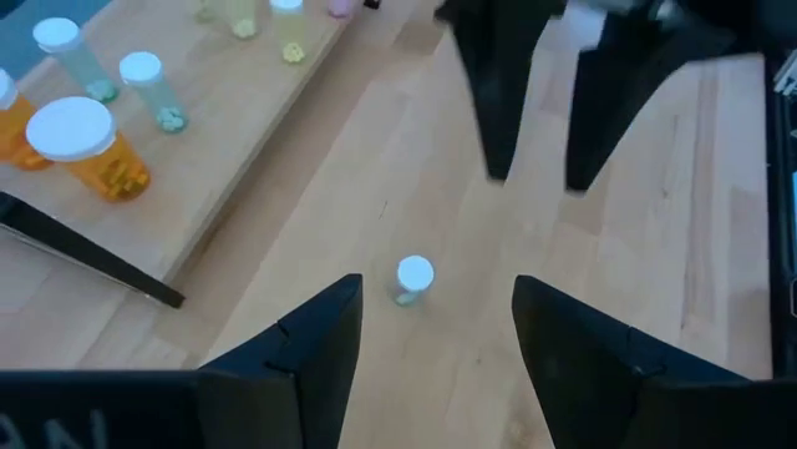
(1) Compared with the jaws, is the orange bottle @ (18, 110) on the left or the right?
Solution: Easy: left.
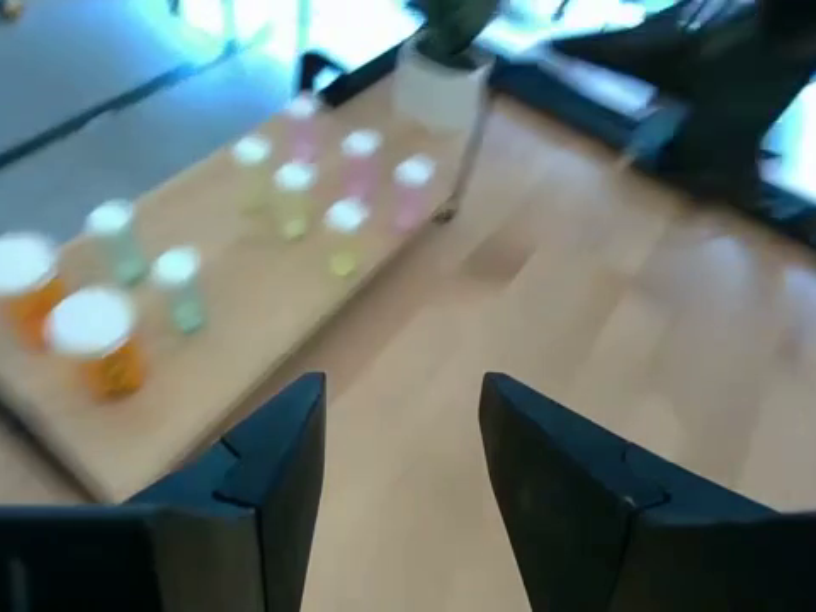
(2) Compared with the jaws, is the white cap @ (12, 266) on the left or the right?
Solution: Easy: left.
